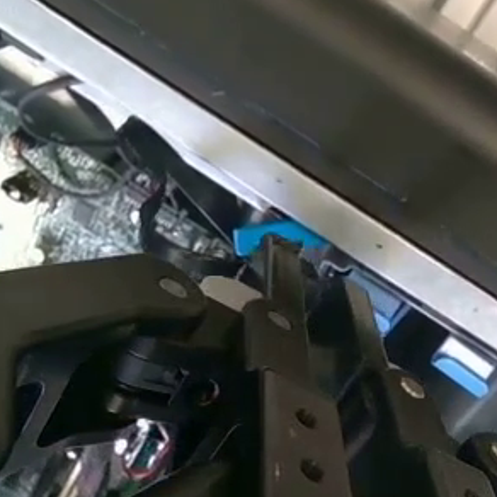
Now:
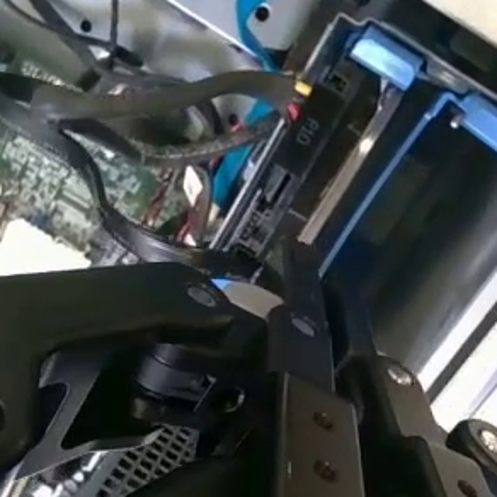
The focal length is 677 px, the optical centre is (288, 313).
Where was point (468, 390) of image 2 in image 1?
hidden
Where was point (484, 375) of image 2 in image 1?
hidden
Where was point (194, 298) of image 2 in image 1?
on the gripper
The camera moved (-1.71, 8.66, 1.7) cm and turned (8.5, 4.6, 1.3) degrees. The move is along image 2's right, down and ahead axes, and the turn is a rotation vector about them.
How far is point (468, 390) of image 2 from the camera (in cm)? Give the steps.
Same point in image 1: hidden, so can't triangulate
Depth by eye ≈ 35.8 cm
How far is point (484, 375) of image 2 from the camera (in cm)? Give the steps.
Same point in image 1: hidden, so can't triangulate
Depth by eye ≈ 35.4 cm
